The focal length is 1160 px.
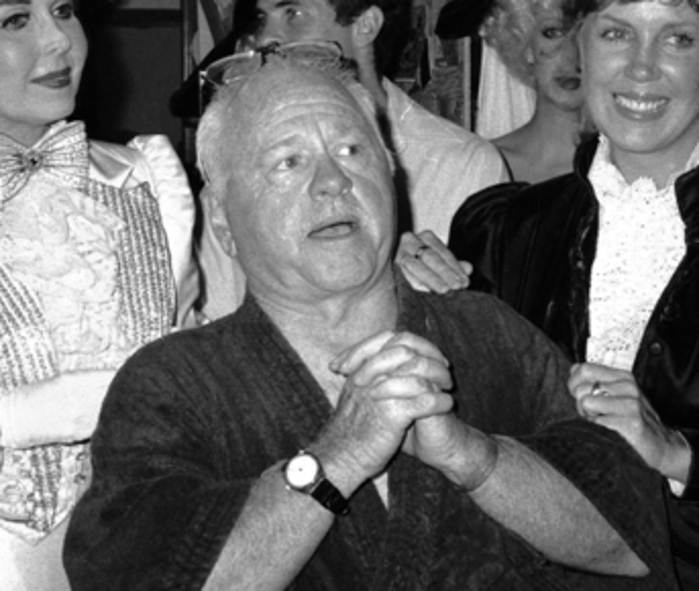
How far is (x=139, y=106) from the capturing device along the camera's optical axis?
28.0ft

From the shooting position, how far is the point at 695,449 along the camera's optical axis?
1705 mm

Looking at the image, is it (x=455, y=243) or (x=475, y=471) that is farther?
(x=455, y=243)

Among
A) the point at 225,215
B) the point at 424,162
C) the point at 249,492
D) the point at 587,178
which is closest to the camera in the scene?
the point at 249,492

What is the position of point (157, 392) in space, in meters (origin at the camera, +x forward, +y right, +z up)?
(1.50, -0.25, -0.12)

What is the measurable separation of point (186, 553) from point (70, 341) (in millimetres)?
709

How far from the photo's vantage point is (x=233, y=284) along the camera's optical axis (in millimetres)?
2698

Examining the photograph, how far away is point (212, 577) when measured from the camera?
4.48 feet

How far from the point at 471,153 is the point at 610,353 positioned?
1261 millimetres

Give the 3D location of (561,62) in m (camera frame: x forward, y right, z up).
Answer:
(3.14, 0.58, 0.64)

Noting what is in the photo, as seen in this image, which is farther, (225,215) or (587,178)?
(587,178)

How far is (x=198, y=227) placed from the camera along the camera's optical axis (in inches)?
102

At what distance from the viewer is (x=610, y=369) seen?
163 cm

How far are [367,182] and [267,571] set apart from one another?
560 mm

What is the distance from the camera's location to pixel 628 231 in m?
1.96

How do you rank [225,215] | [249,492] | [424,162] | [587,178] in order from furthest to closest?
1. [424,162]
2. [587,178]
3. [225,215]
4. [249,492]

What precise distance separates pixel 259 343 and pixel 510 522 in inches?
16.2

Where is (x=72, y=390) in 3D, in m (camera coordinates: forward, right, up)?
(1.85, -0.44, -0.15)

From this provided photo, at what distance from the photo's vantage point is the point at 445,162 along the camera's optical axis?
3069mm

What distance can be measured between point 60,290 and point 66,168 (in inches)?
9.6

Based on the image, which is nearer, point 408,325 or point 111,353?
point 408,325

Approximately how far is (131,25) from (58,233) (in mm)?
7169

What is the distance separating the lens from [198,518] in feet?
4.52
